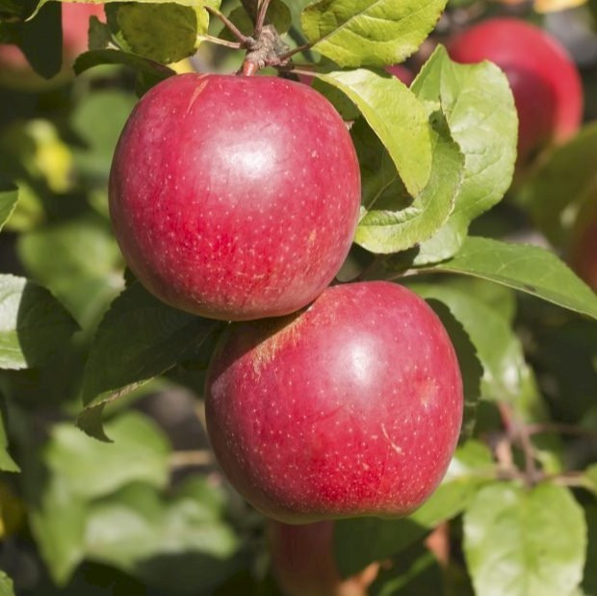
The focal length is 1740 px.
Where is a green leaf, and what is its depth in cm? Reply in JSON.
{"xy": [475, 138], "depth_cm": 53.0}
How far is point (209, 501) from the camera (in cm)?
82.7
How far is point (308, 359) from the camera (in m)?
0.48
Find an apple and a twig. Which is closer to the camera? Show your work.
Apple: pixel (336, 406), depth: about 47.4 cm
Twig: pixel (522, 440), depth: about 66.0 cm
Compare the depths: 47.4 < 66.0
Answer: apple
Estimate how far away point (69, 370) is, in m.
0.74
